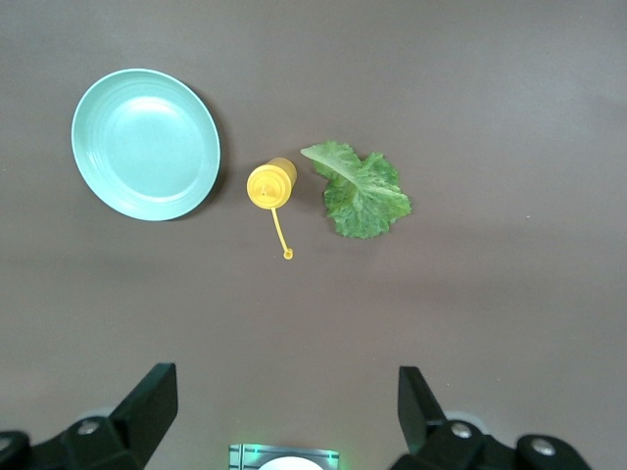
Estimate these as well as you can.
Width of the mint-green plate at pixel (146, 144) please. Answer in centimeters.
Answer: Roughly 20.1 cm
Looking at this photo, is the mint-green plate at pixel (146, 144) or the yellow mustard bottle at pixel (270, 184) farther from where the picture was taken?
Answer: The mint-green plate
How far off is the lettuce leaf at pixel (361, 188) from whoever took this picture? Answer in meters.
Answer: Roughly 0.524 m
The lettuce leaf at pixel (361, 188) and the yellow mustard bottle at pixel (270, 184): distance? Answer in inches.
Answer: Roughly 6.8 in
